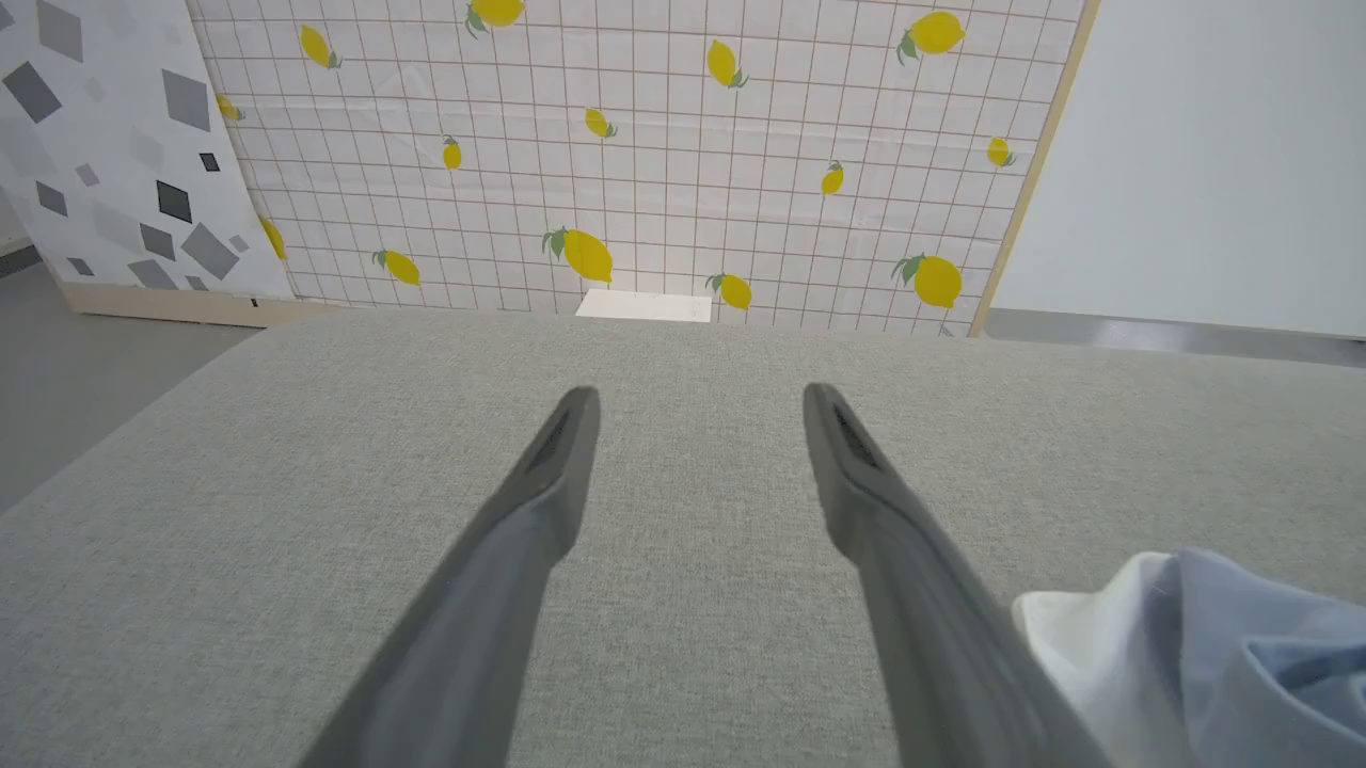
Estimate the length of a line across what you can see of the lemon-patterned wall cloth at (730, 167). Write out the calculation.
Physical size: about 124.6 cm
Edges: (242, 167), (1029, 167)
Size in the image = 1029 - 242 = 787 px
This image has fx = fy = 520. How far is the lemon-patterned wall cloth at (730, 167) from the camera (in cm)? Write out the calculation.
Depth = focal length * physical size / size in the image = 520 * 124.6 / 787 = 82.3 cm
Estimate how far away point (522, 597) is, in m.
0.071
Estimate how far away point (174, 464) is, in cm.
25.2
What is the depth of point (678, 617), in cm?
18.7
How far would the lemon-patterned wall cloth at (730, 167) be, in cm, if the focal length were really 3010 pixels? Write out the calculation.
Depth = focal length * physical size / size in the image = 3010 * 124.6 / 787 = 476.6 cm
